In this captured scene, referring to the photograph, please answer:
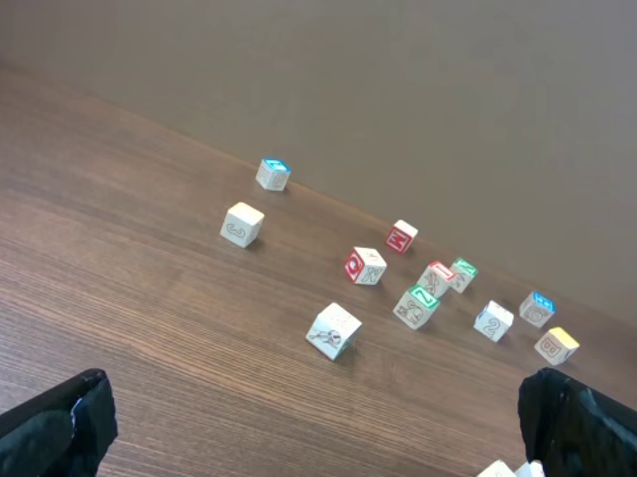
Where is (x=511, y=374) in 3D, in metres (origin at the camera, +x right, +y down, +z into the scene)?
(0.200, 0.141, 0.441)

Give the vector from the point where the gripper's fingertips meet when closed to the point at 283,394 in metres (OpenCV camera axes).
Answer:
(-0.026, 0.076, 0.210)

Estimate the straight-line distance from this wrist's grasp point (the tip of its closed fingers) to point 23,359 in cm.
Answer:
23.3

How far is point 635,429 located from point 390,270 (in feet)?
1.494

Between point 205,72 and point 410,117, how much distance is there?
275mm

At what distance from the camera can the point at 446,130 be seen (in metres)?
0.567

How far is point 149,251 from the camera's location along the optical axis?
0.372 meters

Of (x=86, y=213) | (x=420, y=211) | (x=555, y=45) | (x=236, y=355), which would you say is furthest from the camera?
(x=420, y=211)

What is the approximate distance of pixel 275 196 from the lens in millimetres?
555

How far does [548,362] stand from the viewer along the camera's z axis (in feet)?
1.621

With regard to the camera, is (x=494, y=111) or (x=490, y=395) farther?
(x=494, y=111)

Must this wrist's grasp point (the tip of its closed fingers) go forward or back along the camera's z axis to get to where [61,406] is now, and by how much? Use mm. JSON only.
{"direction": "back", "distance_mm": 17}

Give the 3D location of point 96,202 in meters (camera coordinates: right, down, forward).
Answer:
(-0.205, -0.034, 0.398)

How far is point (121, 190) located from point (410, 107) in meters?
0.362

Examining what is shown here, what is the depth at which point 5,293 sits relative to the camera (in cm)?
28.0

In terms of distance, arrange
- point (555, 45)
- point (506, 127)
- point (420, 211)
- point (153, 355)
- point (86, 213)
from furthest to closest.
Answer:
point (420, 211) → point (506, 127) → point (555, 45) → point (86, 213) → point (153, 355)

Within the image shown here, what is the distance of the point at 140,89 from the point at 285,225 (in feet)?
0.935

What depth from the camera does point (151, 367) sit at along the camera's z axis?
0.917 feet

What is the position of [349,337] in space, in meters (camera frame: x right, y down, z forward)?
(0.025, 0.079, 0.345)

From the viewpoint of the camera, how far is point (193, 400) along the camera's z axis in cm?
27.2

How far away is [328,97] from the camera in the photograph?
56.2 cm

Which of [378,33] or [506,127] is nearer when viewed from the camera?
[378,33]

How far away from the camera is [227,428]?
26.6 cm

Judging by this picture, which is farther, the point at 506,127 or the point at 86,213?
the point at 506,127

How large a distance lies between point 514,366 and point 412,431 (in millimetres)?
194

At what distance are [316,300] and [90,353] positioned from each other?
200 millimetres

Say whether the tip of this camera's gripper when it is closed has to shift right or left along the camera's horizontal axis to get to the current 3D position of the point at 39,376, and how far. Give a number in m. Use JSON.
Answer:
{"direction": "left", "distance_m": 0.159}
